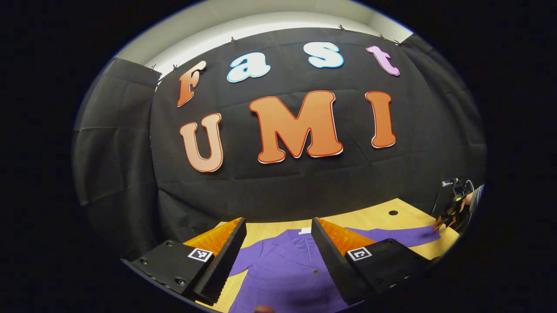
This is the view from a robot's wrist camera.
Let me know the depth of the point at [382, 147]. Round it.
53 cm.
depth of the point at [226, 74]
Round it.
60 cm.
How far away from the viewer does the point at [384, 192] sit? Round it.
61 cm.
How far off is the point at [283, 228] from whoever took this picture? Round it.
67 cm.
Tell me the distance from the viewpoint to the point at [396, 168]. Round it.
55 cm.
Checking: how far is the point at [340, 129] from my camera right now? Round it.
55 cm.
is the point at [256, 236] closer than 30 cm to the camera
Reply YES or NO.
NO.
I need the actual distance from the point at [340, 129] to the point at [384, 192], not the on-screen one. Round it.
50 cm.
